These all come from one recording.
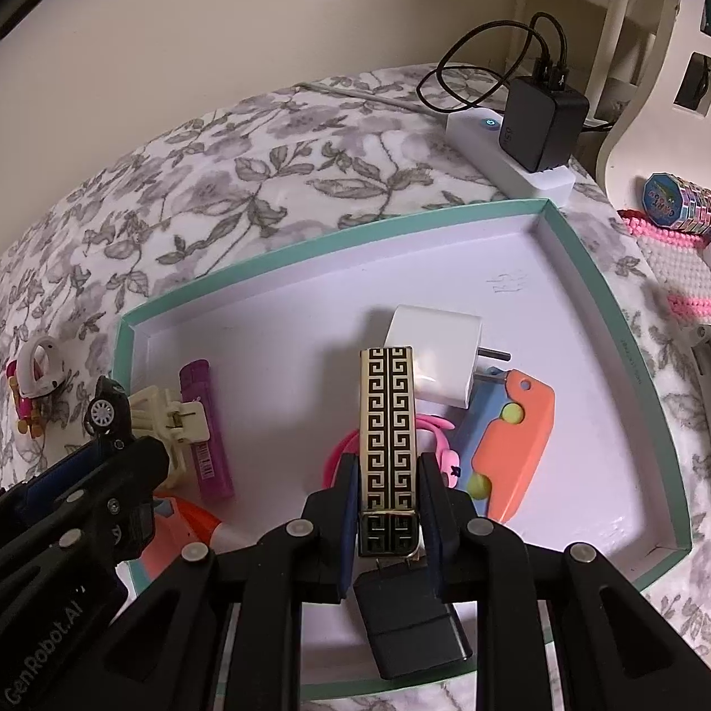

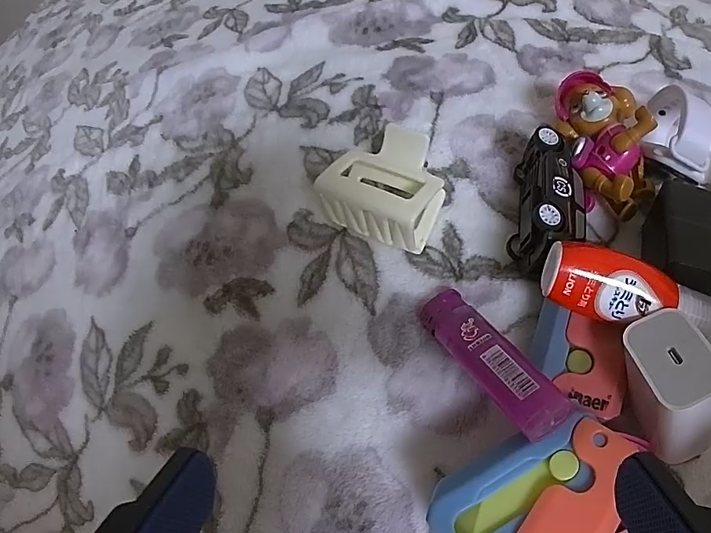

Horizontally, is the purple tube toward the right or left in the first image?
left
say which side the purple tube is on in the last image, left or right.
right
